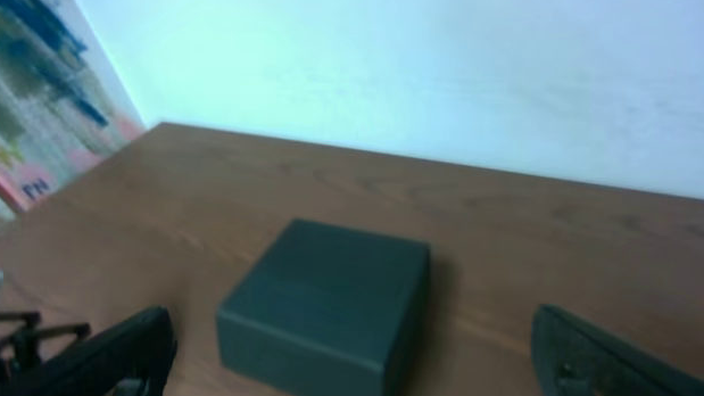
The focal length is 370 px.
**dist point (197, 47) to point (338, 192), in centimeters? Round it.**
54 centimeters.

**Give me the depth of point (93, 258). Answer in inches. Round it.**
25 inches.

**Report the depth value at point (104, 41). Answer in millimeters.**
1040 millimeters.

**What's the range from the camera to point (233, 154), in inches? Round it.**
33 inches.

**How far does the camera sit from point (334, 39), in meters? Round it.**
0.71 meters.

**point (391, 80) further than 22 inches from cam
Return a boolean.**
True

